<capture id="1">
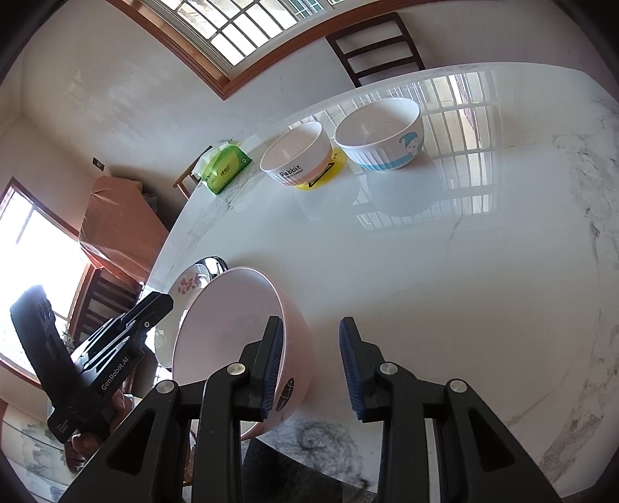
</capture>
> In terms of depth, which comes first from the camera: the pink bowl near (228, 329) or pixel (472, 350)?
pixel (472, 350)
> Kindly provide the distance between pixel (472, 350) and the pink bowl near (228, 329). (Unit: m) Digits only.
0.204
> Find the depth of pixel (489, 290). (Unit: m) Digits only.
0.147
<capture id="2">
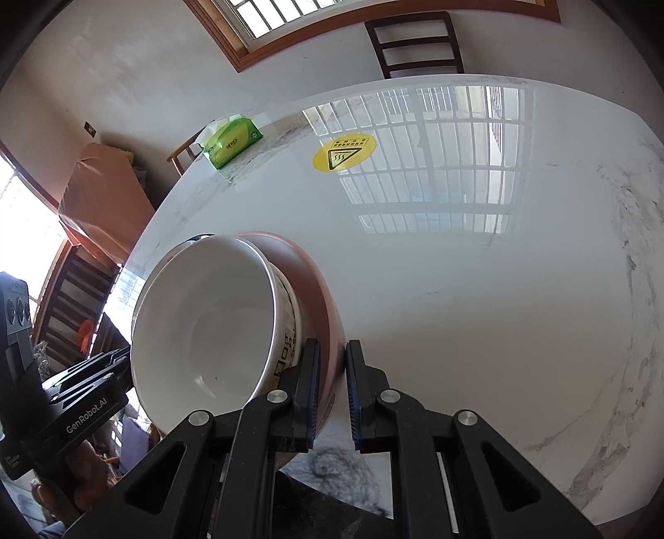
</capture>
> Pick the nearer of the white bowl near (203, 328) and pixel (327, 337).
pixel (327, 337)
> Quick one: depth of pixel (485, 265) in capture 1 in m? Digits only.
0.157
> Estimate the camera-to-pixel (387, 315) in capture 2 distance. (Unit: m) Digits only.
0.194
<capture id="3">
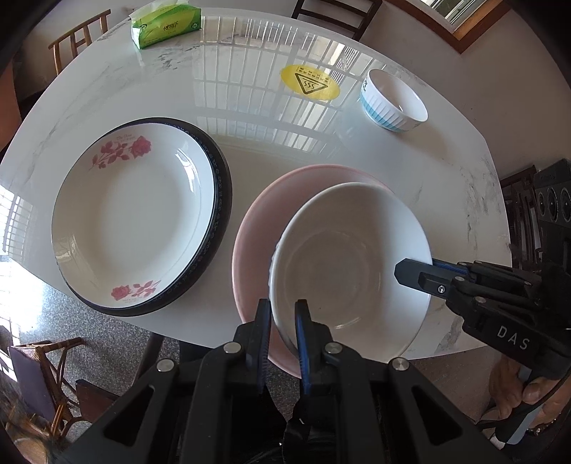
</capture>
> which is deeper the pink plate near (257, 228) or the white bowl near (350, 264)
white bowl
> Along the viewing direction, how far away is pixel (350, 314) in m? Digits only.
0.160
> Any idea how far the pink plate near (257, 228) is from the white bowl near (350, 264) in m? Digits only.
0.081
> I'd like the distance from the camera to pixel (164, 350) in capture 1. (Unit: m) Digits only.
0.309
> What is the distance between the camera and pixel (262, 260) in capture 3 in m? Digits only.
0.130
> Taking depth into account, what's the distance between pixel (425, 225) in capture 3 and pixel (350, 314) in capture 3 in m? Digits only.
0.205
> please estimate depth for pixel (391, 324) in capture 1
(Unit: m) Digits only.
0.185
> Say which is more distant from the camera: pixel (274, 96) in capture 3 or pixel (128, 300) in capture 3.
pixel (274, 96) in capture 3
